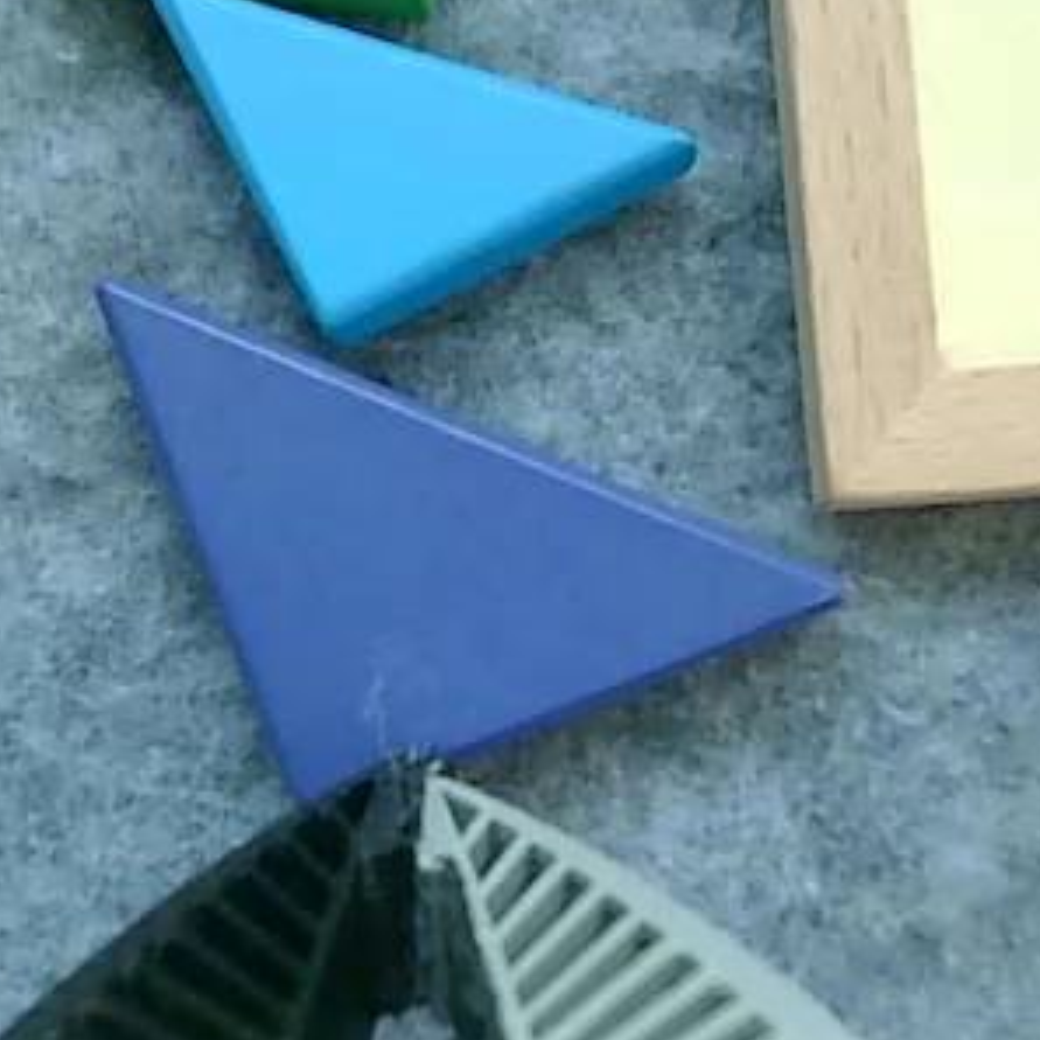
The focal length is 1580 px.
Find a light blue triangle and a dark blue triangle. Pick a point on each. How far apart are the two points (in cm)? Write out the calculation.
Light blue triangle: pixel (414, 173), depth ≈ 12.7 cm
Dark blue triangle: pixel (439, 590), depth ≈ 12.4 cm
Gap in the image plane ≈ 3.4 cm
Depth gap = 12.7 − 12.4 = 0.3 cm
Total distance = √(gap in the image plane² + depth gap²) = √(3.4² + 0.3²) = 3.4 cm
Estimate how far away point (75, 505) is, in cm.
13.5
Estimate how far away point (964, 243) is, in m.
0.13
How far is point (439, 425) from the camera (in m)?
0.12
